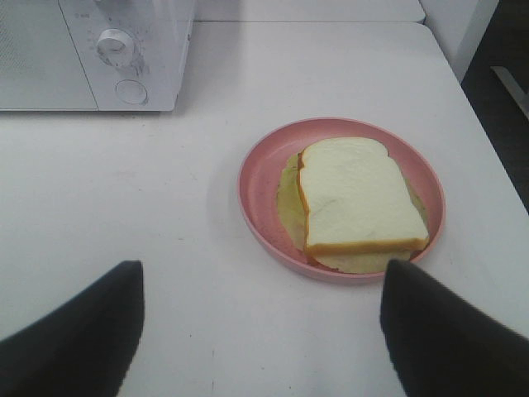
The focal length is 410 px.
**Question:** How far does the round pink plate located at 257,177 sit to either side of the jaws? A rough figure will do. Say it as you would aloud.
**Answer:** One millimetre to the left.

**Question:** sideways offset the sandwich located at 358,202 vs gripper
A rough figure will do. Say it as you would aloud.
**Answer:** Ninety-two millimetres to the right.

